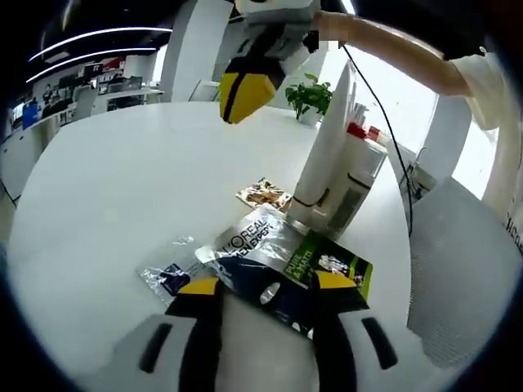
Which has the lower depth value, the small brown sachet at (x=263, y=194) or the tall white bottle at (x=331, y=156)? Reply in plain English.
Of the small brown sachet at (x=263, y=194) and the tall white bottle at (x=331, y=156), the shallower in depth is the tall white bottle.
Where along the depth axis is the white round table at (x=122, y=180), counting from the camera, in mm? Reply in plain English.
Looking through the camera, the white round table at (x=122, y=180) is about 185 mm away.
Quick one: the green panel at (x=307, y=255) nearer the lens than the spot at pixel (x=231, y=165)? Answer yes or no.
yes
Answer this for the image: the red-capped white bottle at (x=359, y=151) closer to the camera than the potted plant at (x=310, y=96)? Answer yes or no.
yes
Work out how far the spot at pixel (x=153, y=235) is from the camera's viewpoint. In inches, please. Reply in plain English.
The range from the camera to the spot at pixel (x=153, y=235) is 5.5 in.
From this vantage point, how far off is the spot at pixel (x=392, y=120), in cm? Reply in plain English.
Seen from the camera, the spot at pixel (x=392, y=120) lies at a depth of 169.8 cm.
